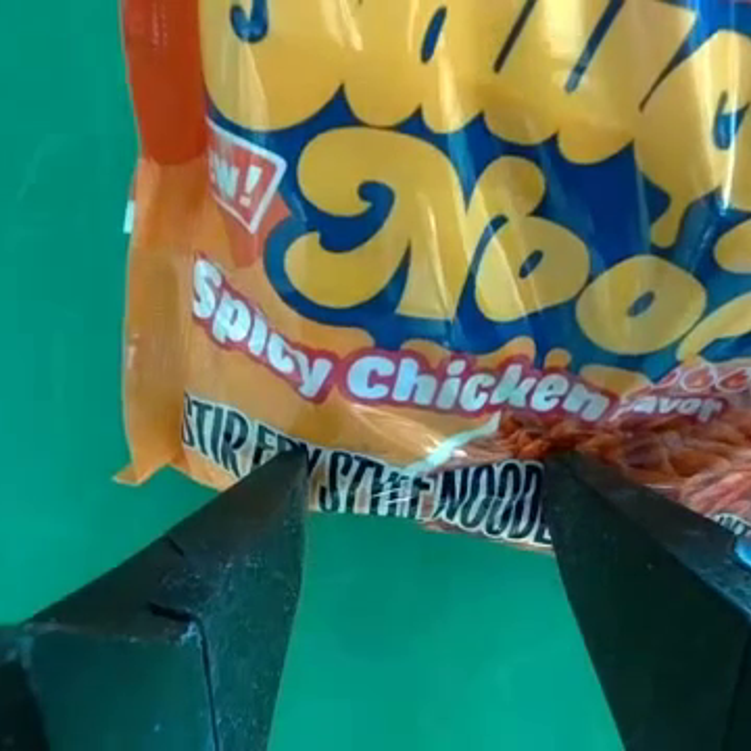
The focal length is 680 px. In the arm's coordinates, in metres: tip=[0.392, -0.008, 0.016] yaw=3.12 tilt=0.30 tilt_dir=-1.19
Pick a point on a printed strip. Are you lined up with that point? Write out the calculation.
Printed strip: pixel (414, 437)
Where the gripper would land: (442, 492)
Offset right in the image ~ -0.003 m
Offset up in the image ~ 0.012 m
Image right, in the arm's axes = (cos(yaw), sin(yaw)) = (cos(3.12), sin(3.12)) = (-1.000, 0.022)
Image up, in the arm's axes = (-sin(yaw), cos(yaw)) = (-0.022, -1.000)
Move = offset right * image right + offset up * image up = -0.003 * (-1.000, 0.022) + 0.012 * (-0.022, -1.000) = (0.003, -0.012) m
Target = tip + move = (0.392, -0.008) + (0.003, -0.012) = (0.395, -0.020) m
Distance to move = sqrt(0.003**2 + (-0.012)**2) = 0.012 m
Lined up (within 0.02 m)? 0.012 < 0.02, so yes
